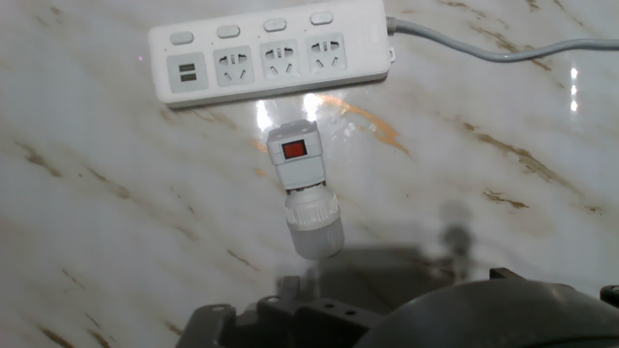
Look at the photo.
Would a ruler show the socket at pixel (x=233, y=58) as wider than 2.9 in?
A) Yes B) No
B)
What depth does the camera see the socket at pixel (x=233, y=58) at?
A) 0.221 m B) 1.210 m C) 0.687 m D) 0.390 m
D)
